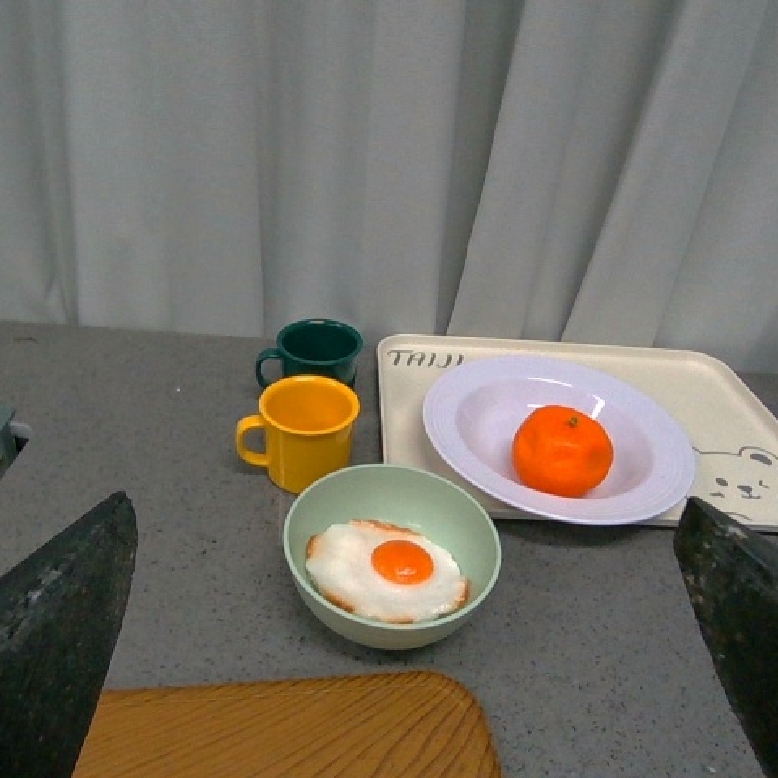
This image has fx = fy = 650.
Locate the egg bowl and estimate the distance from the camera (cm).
column 391, row 559, 42.7 cm

